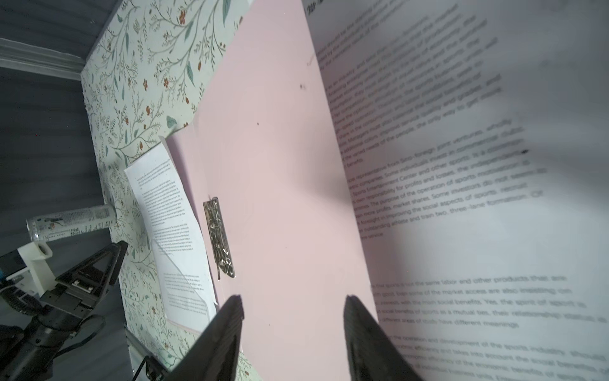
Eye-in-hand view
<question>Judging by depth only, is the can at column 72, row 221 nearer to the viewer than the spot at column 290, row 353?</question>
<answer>No</answer>
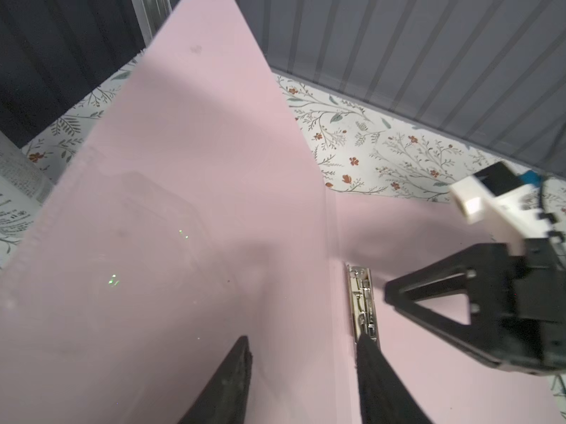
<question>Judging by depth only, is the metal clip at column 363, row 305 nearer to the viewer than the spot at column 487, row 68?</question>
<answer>Yes</answer>
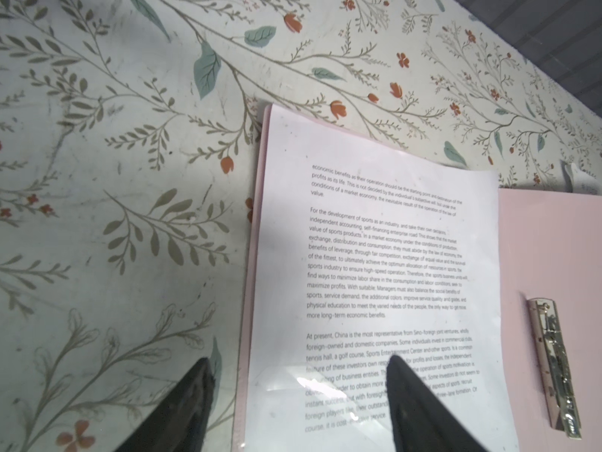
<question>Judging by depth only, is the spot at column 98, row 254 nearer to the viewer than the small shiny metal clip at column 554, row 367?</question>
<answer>Yes</answer>
